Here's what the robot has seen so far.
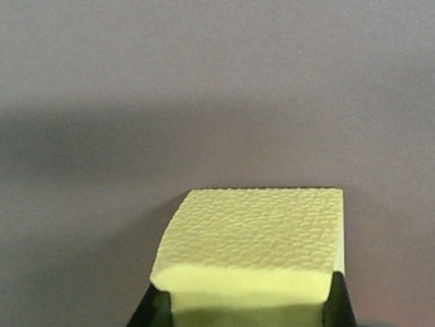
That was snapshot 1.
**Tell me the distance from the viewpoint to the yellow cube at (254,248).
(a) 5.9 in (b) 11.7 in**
(a) 5.9 in

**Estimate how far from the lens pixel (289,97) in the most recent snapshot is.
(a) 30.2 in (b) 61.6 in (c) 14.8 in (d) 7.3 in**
(d) 7.3 in

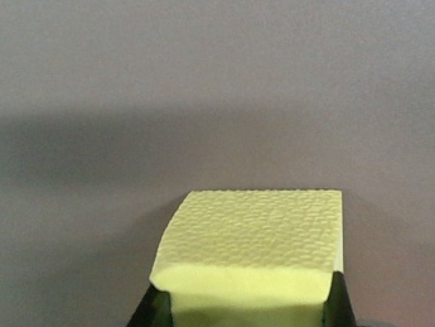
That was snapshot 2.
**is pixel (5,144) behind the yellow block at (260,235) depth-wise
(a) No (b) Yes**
(b) Yes

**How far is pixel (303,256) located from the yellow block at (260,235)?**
0.8 in.

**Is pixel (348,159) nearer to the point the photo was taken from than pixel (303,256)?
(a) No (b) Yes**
(a) No

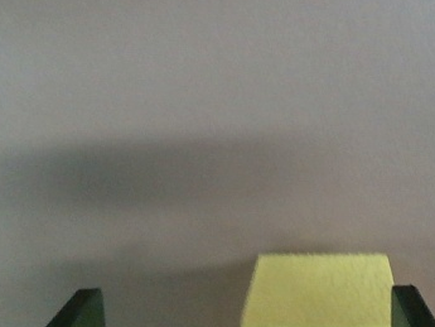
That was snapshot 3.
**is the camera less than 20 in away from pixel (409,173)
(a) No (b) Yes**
(b) Yes

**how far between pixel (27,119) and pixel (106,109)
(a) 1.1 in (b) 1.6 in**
(b) 1.6 in

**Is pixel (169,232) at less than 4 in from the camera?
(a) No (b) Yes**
(a) No

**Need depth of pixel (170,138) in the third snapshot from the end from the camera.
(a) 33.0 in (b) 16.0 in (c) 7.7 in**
(c) 7.7 in

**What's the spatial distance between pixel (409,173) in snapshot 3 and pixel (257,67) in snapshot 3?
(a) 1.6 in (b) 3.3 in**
(b) 3.3 in

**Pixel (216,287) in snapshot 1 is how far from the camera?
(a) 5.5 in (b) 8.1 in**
(a) 5.5 in

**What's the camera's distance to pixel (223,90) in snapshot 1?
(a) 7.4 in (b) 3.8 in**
(a) 7.4 in

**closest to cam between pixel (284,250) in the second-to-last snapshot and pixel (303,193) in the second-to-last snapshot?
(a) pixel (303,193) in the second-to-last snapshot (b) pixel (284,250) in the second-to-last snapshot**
(b) pixel (284,250) in the second-to-last snapshot

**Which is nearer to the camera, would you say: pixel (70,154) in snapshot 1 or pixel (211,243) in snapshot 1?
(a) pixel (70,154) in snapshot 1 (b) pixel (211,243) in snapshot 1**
(b) pixel (211,243) in snapshot 1

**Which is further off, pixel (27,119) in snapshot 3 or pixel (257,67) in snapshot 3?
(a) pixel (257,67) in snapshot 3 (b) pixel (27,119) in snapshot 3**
(b) pixel (27,119) in snapshot 3

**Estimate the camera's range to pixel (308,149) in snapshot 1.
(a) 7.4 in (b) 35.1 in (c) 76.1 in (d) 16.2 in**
(a) 7.4 in

